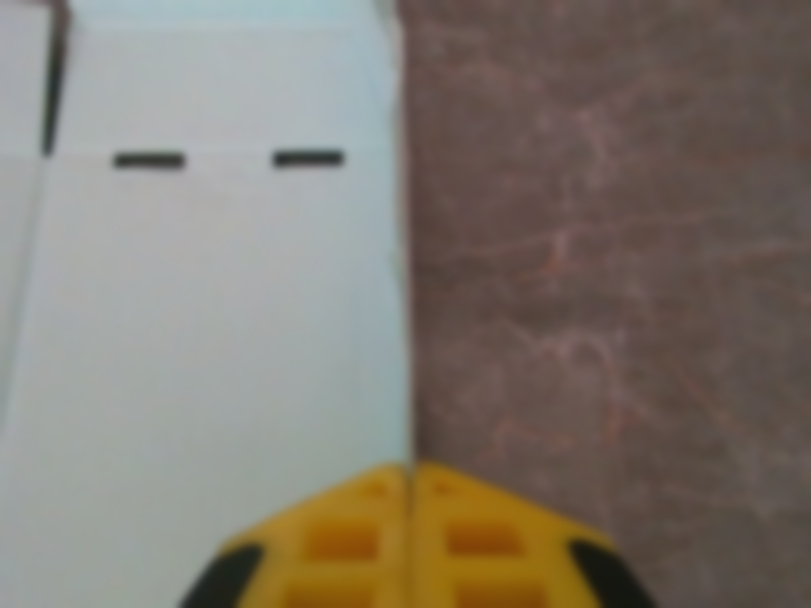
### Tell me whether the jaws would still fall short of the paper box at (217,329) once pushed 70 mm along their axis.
No.

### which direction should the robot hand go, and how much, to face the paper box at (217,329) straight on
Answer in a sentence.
Translate 51 mm left and 9 mm up.

